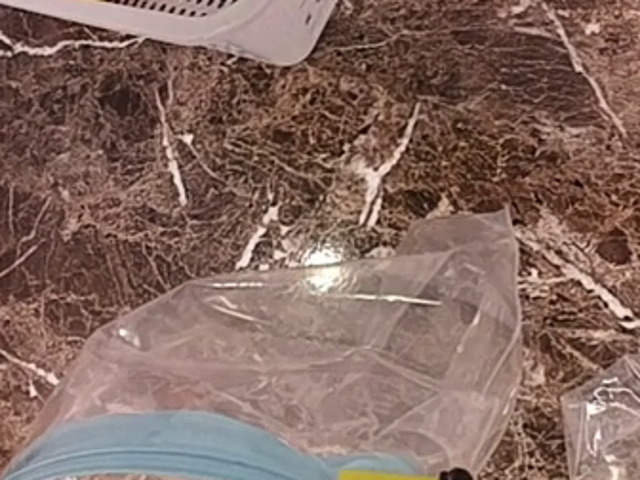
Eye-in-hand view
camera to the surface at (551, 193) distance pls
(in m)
roughly 0.294m
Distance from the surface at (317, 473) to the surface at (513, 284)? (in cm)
roughly 22.0cm
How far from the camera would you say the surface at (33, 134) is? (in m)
roughly 0.440m
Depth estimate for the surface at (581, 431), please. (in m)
roughly 0.254m
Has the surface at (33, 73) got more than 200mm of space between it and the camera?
yes
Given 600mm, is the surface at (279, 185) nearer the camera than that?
yes
